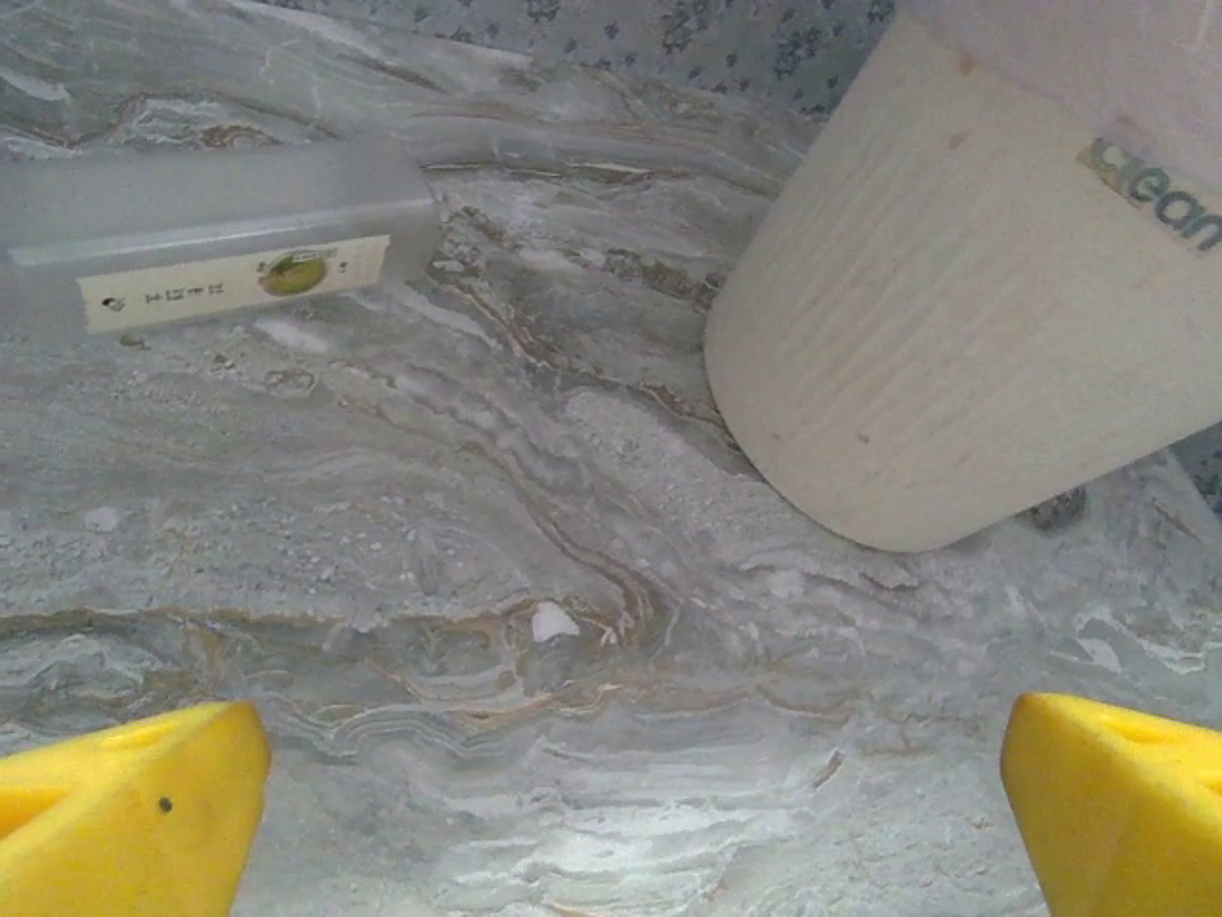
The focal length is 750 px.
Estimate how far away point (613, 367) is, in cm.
42.0
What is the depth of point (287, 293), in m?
0.336
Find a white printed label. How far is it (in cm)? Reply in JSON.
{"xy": [222, 285], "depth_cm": 31.1}
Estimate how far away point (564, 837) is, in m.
0.289
